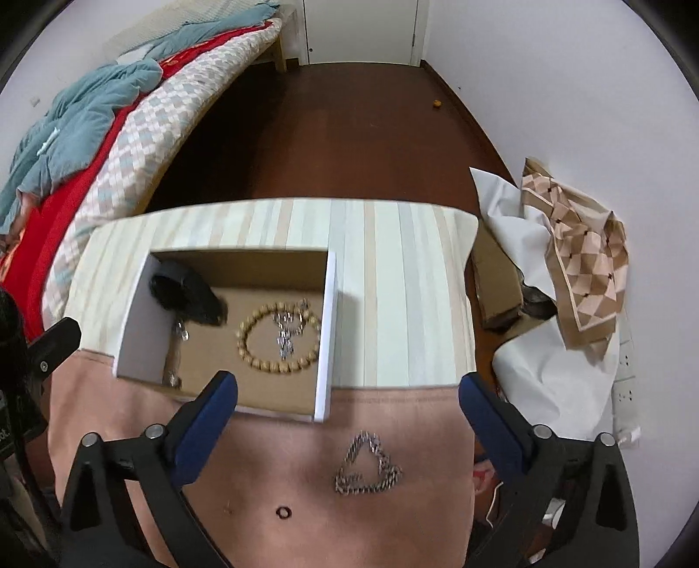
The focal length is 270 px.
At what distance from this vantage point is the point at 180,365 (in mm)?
228

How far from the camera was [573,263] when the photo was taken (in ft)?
1.57

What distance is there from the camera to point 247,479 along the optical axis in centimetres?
18.9

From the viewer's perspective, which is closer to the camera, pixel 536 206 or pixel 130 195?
pixel 130 195

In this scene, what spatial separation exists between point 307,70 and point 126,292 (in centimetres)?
202.7

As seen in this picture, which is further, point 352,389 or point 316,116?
point 316,116

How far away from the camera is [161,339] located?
22.0 centimetres

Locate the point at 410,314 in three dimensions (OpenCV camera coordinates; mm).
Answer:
(59, 16, 250)

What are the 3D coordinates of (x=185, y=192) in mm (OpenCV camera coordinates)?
(-674, -435, 913)

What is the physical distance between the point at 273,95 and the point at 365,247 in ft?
5.19

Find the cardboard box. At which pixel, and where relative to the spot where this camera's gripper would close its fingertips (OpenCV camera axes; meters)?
(325, 315), offset (-0.015, -0.025, 0.045)

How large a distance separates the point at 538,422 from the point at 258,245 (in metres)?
0.63

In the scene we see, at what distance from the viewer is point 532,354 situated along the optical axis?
1.703ft

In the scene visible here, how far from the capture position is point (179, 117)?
45.6 centimetres

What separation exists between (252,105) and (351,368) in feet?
5.30

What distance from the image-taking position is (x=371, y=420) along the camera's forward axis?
0.698ft

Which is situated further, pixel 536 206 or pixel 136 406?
pixel 536 206

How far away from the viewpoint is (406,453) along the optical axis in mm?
200
